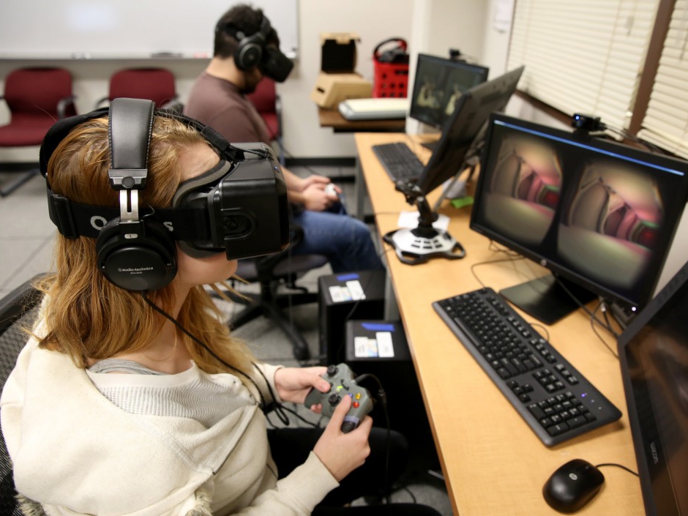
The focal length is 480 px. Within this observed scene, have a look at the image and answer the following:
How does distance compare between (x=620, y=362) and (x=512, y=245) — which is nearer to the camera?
(x=620, y=362)

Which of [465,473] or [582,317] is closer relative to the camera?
[465,473]

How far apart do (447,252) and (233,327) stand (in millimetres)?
1173

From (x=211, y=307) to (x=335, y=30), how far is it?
3384 millimetres

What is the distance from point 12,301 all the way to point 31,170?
3.98m

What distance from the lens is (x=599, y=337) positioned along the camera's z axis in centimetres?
112

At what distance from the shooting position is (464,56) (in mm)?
2475

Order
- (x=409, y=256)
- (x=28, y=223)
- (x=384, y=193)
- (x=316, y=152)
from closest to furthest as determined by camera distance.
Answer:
(x=409, y=256), (x=384, y=193), (x=28, y=223), (x=316, y=152)

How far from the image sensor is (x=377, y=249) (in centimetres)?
242

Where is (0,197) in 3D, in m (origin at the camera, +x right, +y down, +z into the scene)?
(-2.59, -0.45, 3.64)

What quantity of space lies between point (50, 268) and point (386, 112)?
219 centimetres

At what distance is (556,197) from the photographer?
3.80 feet

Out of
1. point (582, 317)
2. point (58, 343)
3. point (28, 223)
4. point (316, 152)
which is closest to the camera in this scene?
point (58, 343)

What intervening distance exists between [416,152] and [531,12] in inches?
30.4

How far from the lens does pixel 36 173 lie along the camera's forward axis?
407cm

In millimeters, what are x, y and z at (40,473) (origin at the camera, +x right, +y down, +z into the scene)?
(-390, 277, 620)

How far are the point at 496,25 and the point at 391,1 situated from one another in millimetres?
1689

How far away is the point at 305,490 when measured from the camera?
0.86 metres

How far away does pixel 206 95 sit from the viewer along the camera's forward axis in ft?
6.27

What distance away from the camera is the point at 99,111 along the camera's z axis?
703mm

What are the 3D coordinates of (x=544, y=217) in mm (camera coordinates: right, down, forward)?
(514, -105, 1205)

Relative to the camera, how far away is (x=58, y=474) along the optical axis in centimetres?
62

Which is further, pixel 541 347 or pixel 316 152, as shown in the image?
pixel 316 152
